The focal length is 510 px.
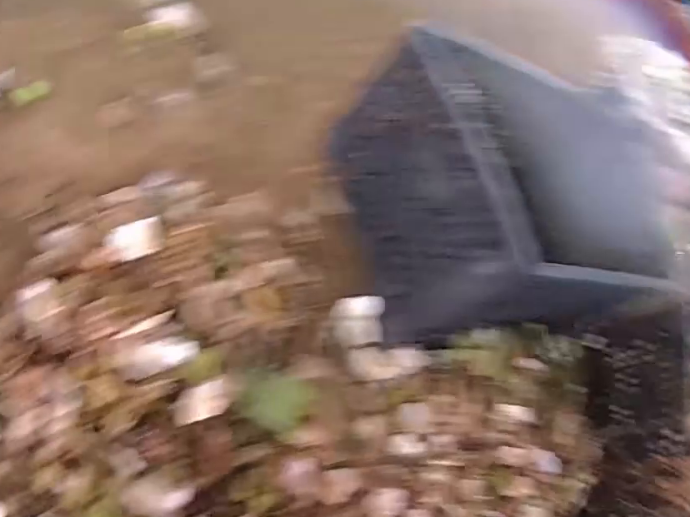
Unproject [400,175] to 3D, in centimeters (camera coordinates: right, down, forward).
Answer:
(6.2, -8.9, 54.6)

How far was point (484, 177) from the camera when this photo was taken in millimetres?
441

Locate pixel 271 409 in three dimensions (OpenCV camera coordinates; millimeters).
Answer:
(-69, 147, 479)

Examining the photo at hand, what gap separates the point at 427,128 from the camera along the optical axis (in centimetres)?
50.1

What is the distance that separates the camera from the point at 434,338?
591 millimetres

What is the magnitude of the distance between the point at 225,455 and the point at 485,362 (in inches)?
12.73

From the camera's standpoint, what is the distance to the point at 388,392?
1.882 ft

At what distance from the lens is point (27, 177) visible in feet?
1.449

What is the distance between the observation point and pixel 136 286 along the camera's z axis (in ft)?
1.401

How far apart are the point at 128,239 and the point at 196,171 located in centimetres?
13.1

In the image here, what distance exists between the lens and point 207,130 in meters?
0.567

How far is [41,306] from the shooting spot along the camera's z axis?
1.269 ft

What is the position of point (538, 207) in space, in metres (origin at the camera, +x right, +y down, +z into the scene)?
(0.174, -0.051, 0.433)

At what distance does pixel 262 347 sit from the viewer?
19.47 inches
